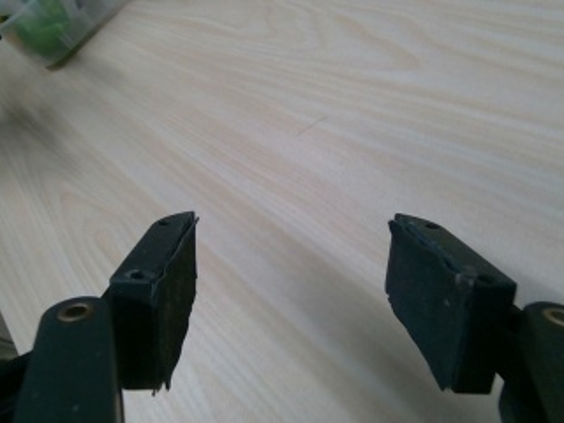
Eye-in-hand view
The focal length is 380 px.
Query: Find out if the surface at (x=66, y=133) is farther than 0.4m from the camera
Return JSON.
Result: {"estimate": false}
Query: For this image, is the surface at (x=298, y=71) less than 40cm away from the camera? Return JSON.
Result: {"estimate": true}
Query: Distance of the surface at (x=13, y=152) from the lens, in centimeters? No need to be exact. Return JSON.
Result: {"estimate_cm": 29}
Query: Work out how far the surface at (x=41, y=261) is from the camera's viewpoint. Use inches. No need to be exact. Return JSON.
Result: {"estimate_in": 9}
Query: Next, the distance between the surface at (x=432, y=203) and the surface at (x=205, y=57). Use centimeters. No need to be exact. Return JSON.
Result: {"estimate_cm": 18}
